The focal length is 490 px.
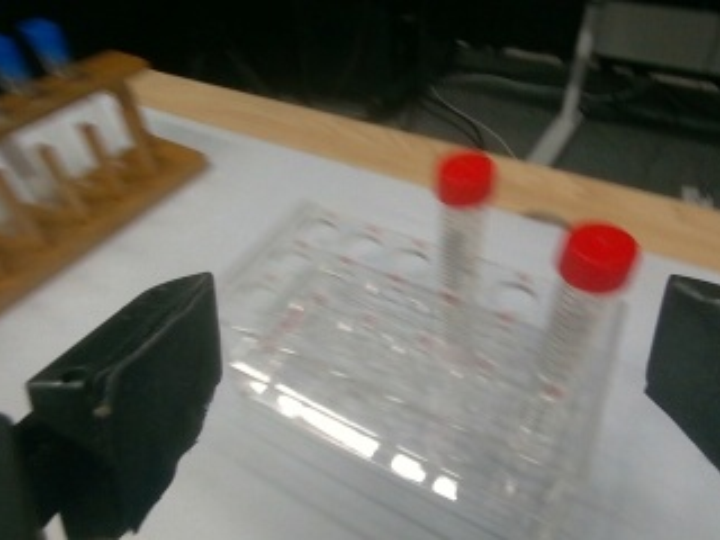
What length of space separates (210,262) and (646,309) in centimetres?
27.2

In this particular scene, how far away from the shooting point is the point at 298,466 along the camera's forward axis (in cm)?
22.6

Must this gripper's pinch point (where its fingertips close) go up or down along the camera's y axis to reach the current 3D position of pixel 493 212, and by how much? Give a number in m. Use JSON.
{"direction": "up", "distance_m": 0.047}

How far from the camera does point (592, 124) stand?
160.1cm

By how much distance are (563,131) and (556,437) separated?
5.122 ft

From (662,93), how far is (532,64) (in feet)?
1.673

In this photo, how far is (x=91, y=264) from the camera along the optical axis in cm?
33.4

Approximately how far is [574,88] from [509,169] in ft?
4.217

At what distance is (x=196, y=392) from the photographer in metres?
0.081

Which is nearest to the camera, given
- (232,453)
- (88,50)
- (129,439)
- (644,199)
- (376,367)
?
(129,439)

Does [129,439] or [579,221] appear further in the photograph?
[579,221]

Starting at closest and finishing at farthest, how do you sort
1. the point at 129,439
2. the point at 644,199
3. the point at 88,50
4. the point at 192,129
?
1. the point at 129,439
2. the point at 644,199
3. the point at 192,129
4. the point at 88,50

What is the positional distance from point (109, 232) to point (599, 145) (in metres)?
1.538

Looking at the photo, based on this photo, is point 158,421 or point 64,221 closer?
point 158,421

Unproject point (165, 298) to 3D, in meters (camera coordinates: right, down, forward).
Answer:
(-0.031, 0.004, 0.079)

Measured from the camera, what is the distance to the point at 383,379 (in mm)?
175

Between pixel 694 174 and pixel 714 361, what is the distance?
1613 mm

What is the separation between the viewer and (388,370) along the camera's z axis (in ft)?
0.583

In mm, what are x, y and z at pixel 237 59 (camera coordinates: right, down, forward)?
(-379, -652, 1530)

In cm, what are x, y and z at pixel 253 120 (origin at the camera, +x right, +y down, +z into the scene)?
(-10.9, -15.3, 50.7)

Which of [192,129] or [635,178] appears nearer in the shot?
[192,129]

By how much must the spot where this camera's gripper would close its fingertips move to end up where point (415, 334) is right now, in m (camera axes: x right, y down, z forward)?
(0.007, 0.018, 0.075)

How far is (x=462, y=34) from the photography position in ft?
6.644

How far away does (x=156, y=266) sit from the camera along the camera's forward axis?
0.329 metres

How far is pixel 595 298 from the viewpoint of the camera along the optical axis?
0.136 m

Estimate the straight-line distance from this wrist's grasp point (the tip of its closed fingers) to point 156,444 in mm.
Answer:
63

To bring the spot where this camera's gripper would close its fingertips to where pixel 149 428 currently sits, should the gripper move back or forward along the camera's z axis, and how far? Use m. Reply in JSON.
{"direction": "back", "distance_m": 0.044}
